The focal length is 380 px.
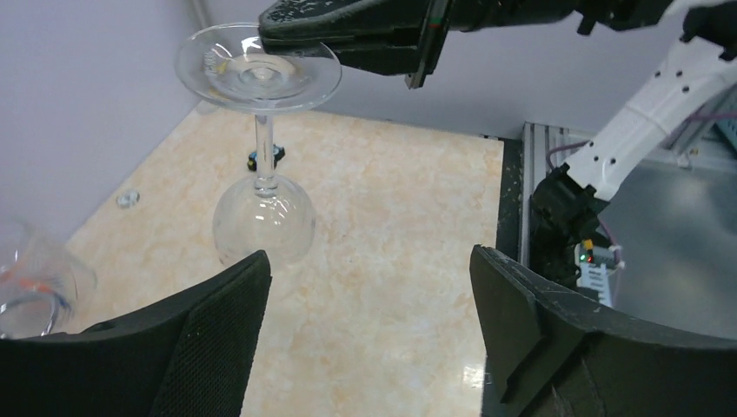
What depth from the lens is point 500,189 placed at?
69.7 centimetres

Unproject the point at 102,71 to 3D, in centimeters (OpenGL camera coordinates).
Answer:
(-47.0, 23.7, -64.2)

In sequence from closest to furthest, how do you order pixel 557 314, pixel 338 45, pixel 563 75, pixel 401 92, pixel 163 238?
pixel 557 314
pixel 338 45
pixel 163 238
pixel 563 75
pixel 401 92

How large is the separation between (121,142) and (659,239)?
97.6cm

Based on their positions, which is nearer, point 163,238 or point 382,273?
point 382,273

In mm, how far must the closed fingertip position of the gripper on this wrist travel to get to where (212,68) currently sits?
103

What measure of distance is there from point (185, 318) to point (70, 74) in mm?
717

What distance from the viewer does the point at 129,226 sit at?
65.3 cm

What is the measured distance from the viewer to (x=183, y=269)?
23.47 inches

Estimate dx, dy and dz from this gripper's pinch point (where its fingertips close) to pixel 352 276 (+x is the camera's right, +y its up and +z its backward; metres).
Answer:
(-0.035, -0.087, -0.436)

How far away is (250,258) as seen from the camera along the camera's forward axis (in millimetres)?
130

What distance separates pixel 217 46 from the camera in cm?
16.2

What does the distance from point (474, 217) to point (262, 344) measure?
0.398 metres

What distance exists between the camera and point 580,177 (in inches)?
19.25

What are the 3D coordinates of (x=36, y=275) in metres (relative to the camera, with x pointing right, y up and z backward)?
(-0.540, -0.107, -0.592)

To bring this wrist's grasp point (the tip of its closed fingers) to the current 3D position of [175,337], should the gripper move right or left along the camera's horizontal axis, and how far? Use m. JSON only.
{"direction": "left", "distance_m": 0.041}

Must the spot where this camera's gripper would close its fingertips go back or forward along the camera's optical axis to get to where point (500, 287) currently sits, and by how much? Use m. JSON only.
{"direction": "back", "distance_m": 0.035}

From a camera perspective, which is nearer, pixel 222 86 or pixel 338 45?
pixel 222 86

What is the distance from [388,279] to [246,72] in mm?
459

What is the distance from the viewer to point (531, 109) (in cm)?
78.8

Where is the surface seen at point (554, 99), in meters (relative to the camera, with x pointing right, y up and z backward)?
(0.365, 0.221, -0.756)

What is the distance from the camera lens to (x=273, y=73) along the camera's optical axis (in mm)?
166

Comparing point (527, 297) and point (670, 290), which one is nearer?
point (527, 297)

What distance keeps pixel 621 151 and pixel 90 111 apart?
2.678 ft

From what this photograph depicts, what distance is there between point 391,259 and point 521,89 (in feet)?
1.479

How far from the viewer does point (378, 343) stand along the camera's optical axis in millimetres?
517

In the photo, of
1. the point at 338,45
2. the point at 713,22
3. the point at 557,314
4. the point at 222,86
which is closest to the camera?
the point at 557,314
